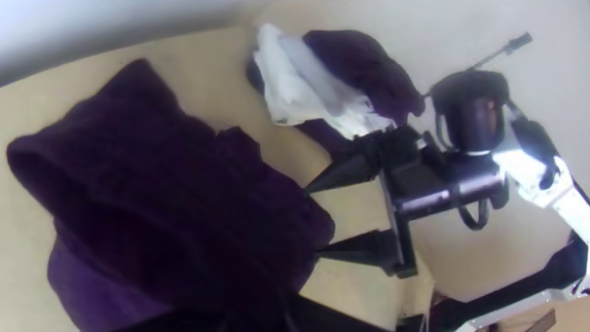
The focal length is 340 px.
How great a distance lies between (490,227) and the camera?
6.121 ft

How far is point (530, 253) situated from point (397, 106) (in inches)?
75.49

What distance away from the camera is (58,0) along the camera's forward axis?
318 mm

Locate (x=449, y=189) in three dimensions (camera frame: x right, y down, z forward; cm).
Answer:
(14.2, 1.8, 28.6)

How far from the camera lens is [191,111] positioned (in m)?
0.443

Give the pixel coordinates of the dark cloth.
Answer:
(162, 183)

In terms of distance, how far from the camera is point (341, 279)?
509 mm

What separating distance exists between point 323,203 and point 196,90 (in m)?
0.278

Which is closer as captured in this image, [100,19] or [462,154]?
[462,154]

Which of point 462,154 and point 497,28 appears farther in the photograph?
point 497,28

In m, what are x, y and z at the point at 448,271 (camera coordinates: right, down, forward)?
(1.119, 0.710, 2.148)

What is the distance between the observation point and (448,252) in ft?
6.875

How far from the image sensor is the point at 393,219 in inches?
11.93

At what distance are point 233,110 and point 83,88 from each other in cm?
23.3

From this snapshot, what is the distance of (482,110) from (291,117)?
358 millimetres

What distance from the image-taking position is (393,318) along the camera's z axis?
1.887 feet

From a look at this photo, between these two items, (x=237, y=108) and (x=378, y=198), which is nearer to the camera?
(x=237, y=108)

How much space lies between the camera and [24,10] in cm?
27.9
